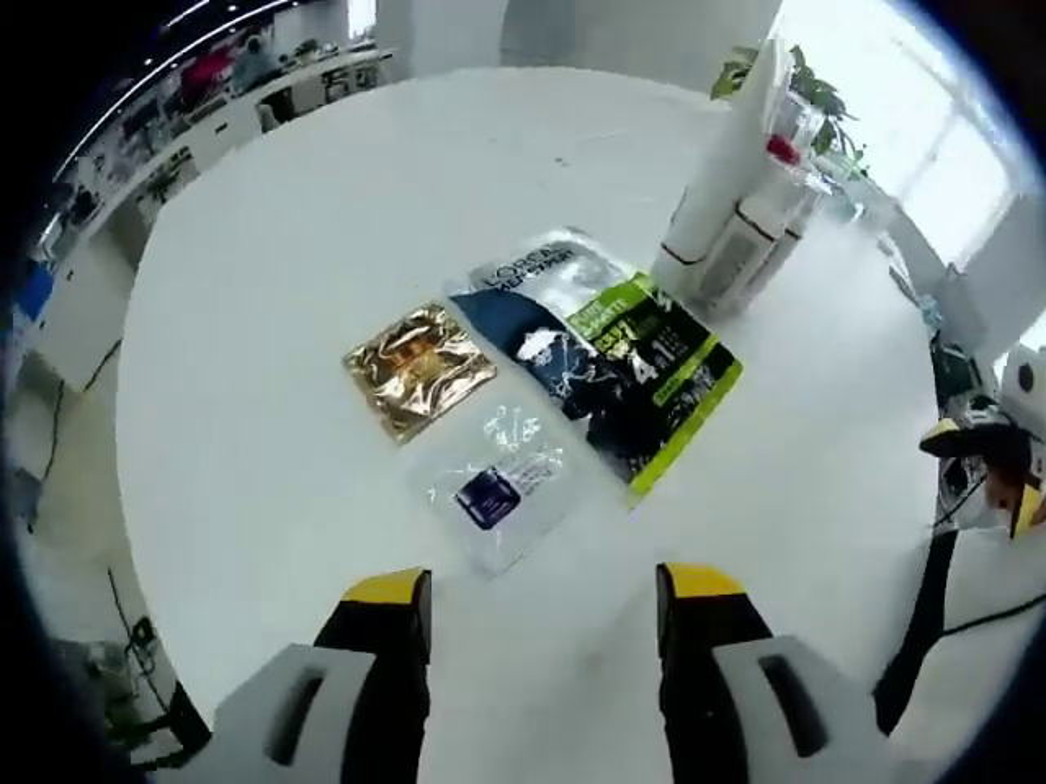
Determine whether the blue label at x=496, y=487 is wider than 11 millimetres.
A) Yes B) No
A) Yes

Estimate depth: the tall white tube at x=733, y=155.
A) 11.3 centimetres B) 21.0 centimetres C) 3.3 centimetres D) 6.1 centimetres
A) 11.3 centimetres

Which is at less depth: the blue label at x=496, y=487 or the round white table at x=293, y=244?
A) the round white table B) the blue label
B) the blue label

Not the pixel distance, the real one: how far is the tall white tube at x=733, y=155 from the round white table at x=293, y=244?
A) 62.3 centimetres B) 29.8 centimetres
B) 29.8 centimetres

